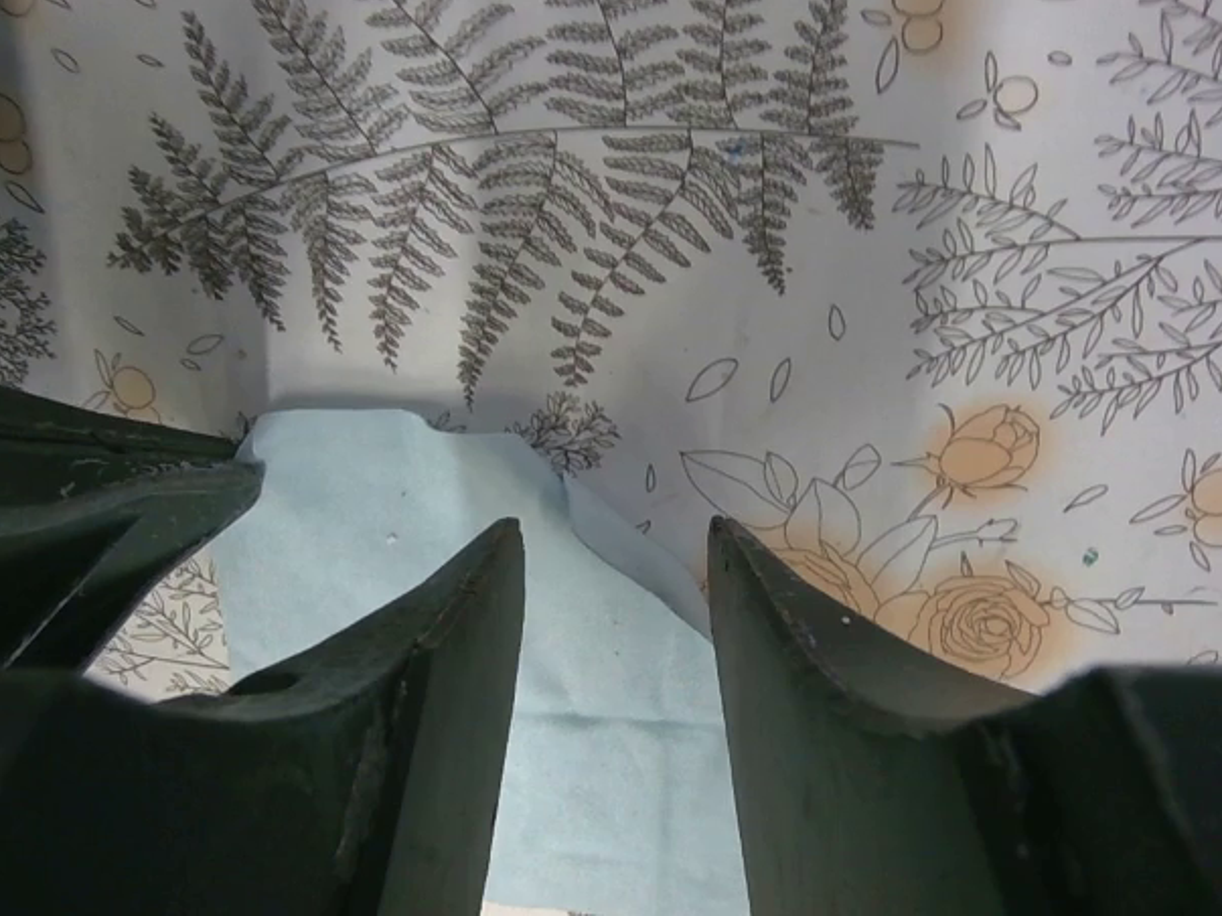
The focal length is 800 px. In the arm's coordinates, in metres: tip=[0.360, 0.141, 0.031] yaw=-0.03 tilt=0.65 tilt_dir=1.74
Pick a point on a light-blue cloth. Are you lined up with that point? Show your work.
Light-blue cloth: at (619, 825)
Going straight down, the gripper lands at: (626, 506)
Offset right in the picture: about -0.003 m
Offset up in the picture: about -0.085 m
Picture right, in the arm's axes = (cos(yaw), sin(yaw)) = (cos(-0.03), sin(-0.03)) = (1.000, -0.030)
Picture up, in the arm's axes = (-sin(yaw), cos(yaw)) = (0.030, 1.000)
Move = offset right * picture right + offset up * picture up = -0.003 * (1.000, -0.030) + (-0.085) * (0.030, 1.000) = (-0.006, -0.085) m
Target = tip + move = (0.360, 0.141) + (-0.006, -0.085) = (0.354, 0.056) m
Distance to move = sqrt((-0.006)^2 + (-0.085)^2) = 0.085 m
Lined up (within 0.02 m)? 0.085 >= 0.02, so no
